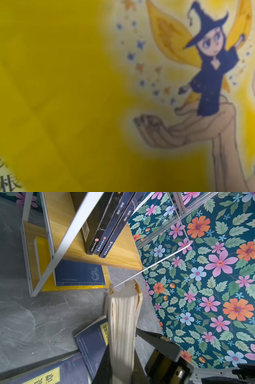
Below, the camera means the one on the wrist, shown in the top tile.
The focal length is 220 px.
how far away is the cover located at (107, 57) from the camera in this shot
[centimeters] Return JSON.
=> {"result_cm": 5}
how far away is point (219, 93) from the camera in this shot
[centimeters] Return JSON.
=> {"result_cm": 6}
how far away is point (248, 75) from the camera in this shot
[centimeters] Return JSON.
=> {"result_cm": 6}
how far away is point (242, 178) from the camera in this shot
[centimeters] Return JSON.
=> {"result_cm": 7}
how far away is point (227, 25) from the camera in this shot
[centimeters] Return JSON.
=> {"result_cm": 6}
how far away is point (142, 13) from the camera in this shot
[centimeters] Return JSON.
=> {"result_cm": 5}
